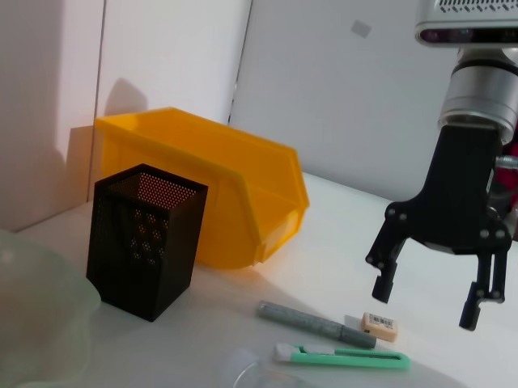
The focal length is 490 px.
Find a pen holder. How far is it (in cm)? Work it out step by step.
Pixel: (146, 243)
Edges: (128, 312), (155, 168)
Size in pixels = √((155 - 128)² + (312 - 168)²) = 147 px
True size ≈ 13.1 cm
Depth = focal length · true size / size in pixels = 490 · 13.1 / 147 = 43.7 cm
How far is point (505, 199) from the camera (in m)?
1.95
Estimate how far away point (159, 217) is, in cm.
39.2
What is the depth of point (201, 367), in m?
0.39
